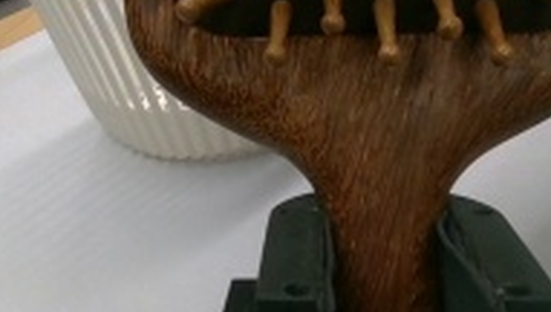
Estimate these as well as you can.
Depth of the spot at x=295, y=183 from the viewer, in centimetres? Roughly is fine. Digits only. 26
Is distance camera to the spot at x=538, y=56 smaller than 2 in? no
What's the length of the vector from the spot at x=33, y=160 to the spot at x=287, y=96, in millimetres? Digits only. 245
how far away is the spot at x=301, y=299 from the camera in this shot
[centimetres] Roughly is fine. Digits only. 7
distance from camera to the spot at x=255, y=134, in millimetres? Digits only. 96
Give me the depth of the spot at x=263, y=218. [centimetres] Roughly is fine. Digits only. 25
